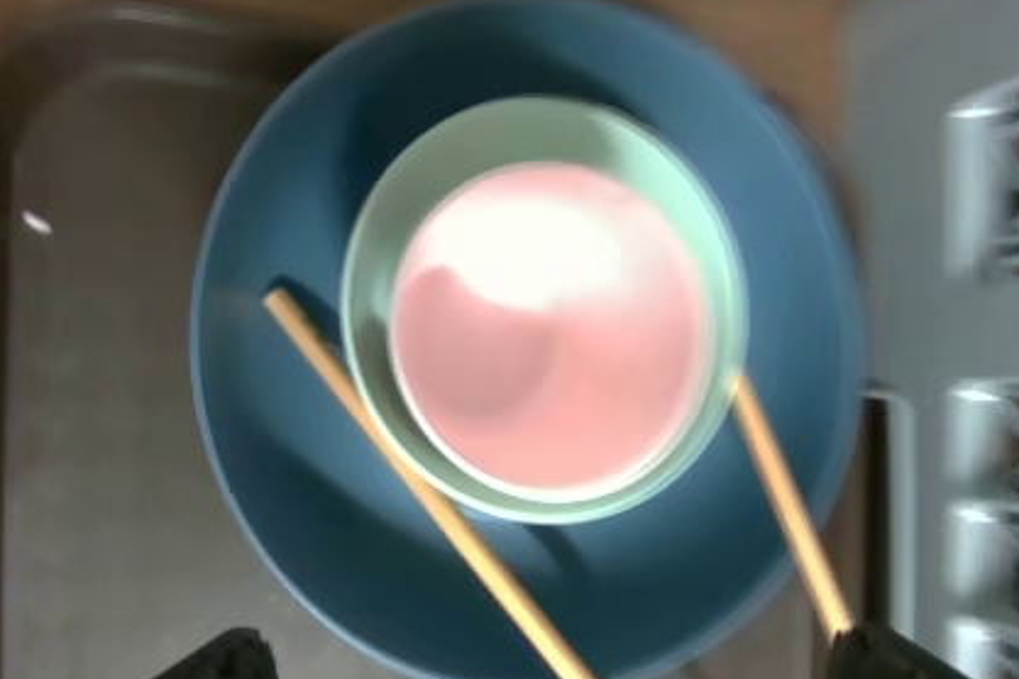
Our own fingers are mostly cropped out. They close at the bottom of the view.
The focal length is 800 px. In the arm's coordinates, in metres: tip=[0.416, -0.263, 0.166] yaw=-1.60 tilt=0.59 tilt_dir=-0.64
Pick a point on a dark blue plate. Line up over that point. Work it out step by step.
Dark blue plate: at (648, 580)
Going straight down, the gripper lands at: (355, 501)
Gap right in the image: about 0.091 m
Gap up in the image: about -0.025 m
Image right, in the arm's axes = (cos(yaw), sin(yaw)) = (cos(-1.60), sin(-1.60)) = (-0.029, -1.000)
Image up, in the arm's axes = (-sin(yaw), cos(yaw)) = (1.000, -0.029)
Move = gap right * image right + gap up * image up = 0.091 * (-0.029, -1.000) + (-0.025) * (1.000, -0.029) = (-0.028, -0.090) m
Goal = tip + move = (0.416, -0.263) + (-0.028, -0.090) = (0.388, -0.353) m
Distance to move = sqrt((-0.028)^2 + (-0.090)^2) = 0.094 m
Lined up before moving (within 0.02 m)? 0.094 >= 0.02, so no
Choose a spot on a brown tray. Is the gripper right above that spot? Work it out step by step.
Brown tray: at (94, 560)
Going straight down, the gripper lands at: (355, 501)
Gap right in the image: about -0.075 m
Gap up in the image: about -0.016 m
Image right, in the arm's axes = (cos(yaw), sin(yaw)) = (cos(-1.60), sin(-1.60)) = (-0.029, -1.000)
Image up, in the arm's axes = (-sin(yaw), cos(yaw)) = (1.000, -0.029)
Move = gap right * image right + gap up * image up = -0.075 * (-0.029, -1.000) + (-0.016) * (1.000, -0.029) = (-0.014, 0.075) m
Goal = tip + move = (0.416, -0.263) + (-0.014, 0.075) = (0.402, -0.188) m
Distance to move = sqrt((-0.014)^2 + 0.075^2) = 0.076 m
Lined up (within 0.02 m)? 0.076 >= 0.02, so no
